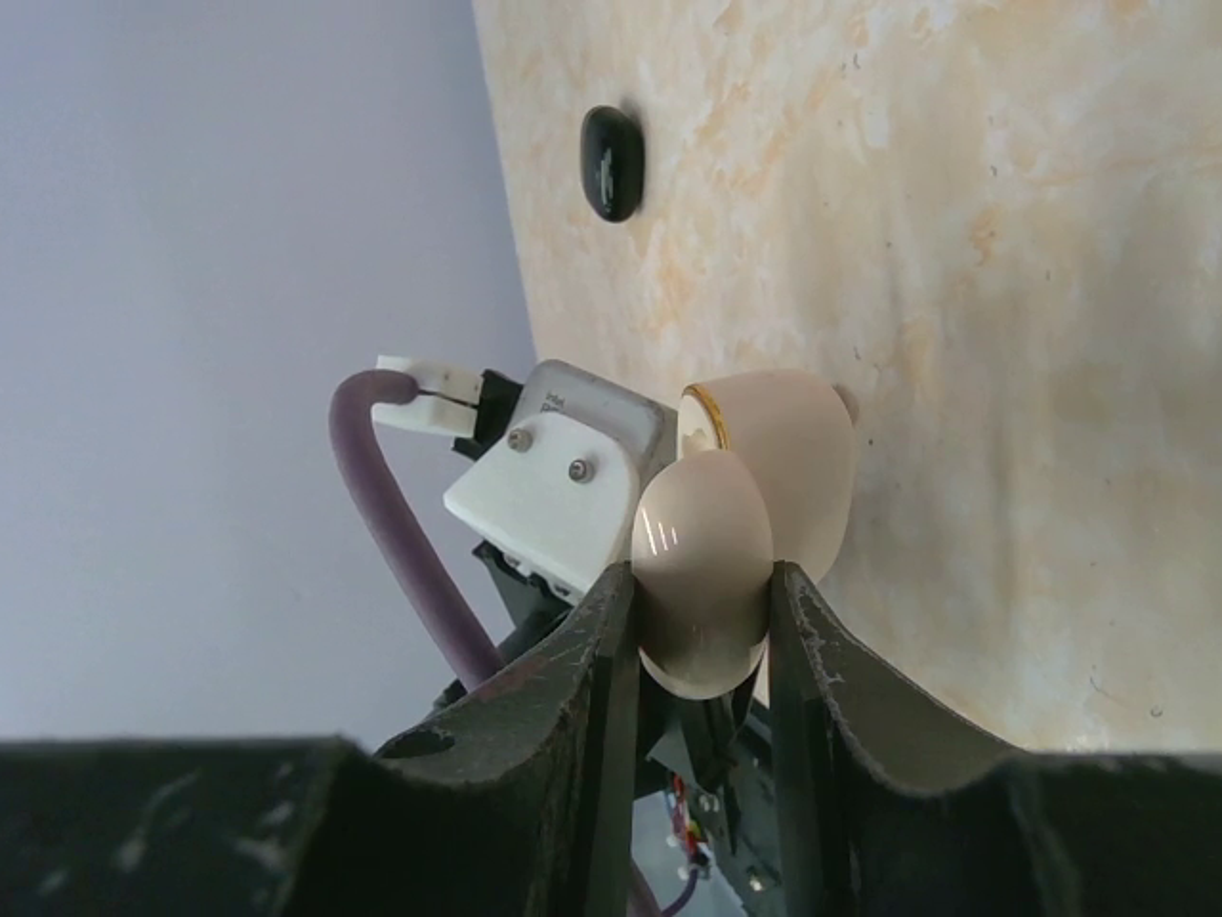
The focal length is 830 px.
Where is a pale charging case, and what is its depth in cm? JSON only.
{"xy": [764, 478], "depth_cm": 14.1}
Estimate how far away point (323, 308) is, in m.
0.72
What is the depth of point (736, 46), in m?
0.31
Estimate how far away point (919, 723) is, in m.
0.08
